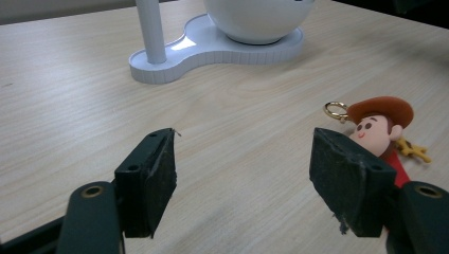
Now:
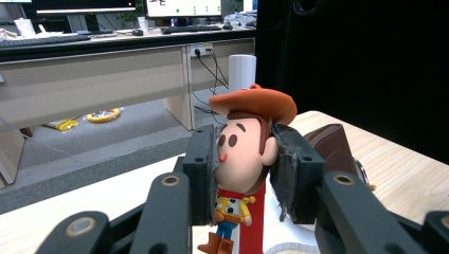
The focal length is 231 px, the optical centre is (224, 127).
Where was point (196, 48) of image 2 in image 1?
out of view
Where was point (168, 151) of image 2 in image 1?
hidden
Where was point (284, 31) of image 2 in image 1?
out of view
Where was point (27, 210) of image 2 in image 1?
out of view
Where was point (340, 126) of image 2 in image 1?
out of view
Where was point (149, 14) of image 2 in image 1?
out of view
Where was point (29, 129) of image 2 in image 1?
out of view
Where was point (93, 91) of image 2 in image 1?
out of view
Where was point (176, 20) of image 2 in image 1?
out of view
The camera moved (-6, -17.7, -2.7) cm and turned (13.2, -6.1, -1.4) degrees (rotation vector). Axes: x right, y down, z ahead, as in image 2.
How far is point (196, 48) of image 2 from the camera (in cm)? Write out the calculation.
Match in image 1: out of view, so can't triangulate
Depth by eye ≈ 156.0 cm
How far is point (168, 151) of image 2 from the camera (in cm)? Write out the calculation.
Match in image 1: hidden, so can't triangulate
Depth by eye ≈ 164.9 cm
